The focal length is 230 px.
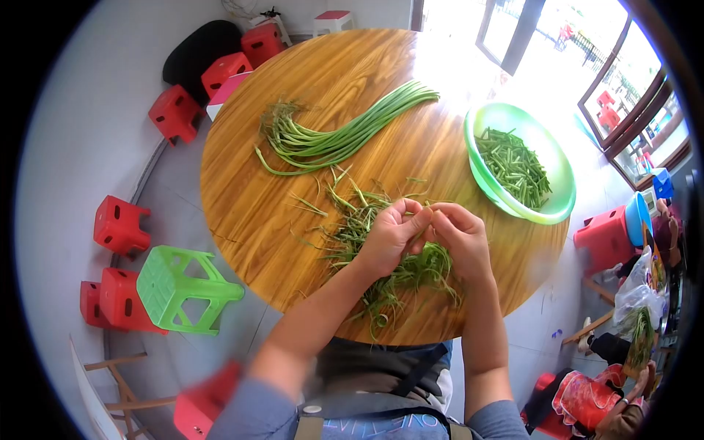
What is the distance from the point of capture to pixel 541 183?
38.7cm

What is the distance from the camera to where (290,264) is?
0.390 meters

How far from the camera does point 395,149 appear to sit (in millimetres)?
444

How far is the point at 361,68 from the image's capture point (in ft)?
1.778

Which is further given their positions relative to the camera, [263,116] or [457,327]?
[263,116]

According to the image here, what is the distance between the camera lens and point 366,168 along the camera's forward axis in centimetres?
43.3

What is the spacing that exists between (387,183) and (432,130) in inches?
7.18

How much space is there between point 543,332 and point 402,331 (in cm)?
129.7

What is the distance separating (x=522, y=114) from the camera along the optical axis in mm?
384

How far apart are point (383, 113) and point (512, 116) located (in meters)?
0.324

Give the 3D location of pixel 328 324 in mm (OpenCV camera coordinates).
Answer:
(-42, 140, 299)

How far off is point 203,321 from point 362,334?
37.34 inches

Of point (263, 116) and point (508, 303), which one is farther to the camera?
point (263, 116)

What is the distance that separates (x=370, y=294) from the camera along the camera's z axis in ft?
1.162

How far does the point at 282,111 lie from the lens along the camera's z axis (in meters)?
0.468

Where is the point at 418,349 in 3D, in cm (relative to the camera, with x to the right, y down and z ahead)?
(14.5, 29.8, 47.4)

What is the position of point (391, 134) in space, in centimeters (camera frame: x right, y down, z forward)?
(7.3, -20.0, 45.6)

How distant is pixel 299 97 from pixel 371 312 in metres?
0.538

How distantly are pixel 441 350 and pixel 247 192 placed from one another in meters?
0.588

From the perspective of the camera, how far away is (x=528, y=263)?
36.0 centimetres
